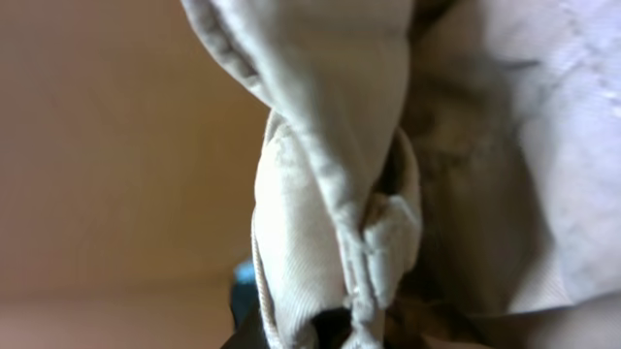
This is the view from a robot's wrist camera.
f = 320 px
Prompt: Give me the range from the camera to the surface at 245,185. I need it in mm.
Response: 418 mm

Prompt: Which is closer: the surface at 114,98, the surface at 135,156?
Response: the surface at 114,98

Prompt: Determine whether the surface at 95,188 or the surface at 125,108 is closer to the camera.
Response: the surface at 125,108

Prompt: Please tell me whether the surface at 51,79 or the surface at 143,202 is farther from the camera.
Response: the surface at 143,202

